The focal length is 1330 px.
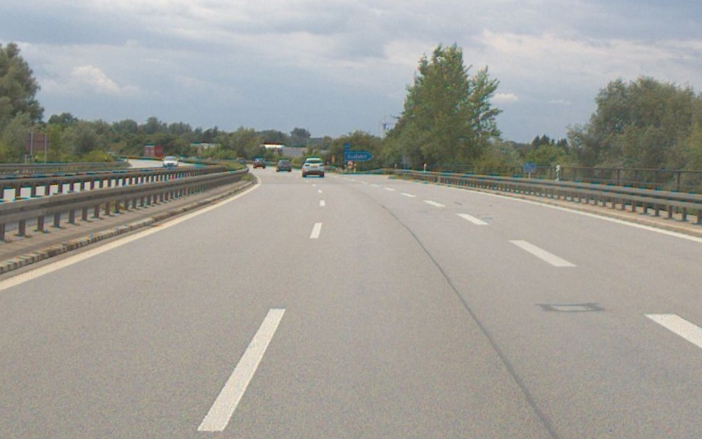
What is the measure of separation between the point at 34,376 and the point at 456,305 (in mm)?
5638

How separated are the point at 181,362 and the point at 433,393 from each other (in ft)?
7.67

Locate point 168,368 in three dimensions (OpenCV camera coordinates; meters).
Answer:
(-1.33, 1.04, 9.79)

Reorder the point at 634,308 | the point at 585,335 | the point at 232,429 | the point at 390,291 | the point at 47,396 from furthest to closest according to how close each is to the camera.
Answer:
the point at 390,291 > the point at 634,308 > the point at 585,335 > the point at 47,396 > the point at 232,429

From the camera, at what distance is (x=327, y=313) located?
13205 mm

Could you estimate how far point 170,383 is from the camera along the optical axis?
9.24 meters

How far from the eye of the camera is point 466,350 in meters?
10.7

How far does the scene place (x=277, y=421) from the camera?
311 inches

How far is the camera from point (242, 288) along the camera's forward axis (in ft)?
52.3

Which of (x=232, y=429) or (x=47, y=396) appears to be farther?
(x=47, y=396)

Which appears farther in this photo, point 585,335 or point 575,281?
point 575,281

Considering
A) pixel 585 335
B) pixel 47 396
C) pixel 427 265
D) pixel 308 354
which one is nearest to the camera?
pixel 47 396

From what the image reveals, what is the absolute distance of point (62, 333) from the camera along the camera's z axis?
38.8 feet

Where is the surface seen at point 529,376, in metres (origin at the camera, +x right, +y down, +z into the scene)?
(1.27, 1.06, 9.44)

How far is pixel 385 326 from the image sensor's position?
12.2 metres

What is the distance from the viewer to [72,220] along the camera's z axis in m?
26.3

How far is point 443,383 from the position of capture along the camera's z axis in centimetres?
919

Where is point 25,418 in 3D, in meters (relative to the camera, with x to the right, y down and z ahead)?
(-1.93, 1.12, 8.04)

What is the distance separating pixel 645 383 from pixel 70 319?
19.7 ft

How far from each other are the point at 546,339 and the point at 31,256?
34.3 feet

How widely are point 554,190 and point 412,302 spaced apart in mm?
35917

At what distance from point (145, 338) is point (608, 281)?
707cm

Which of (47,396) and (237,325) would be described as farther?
(237,325)
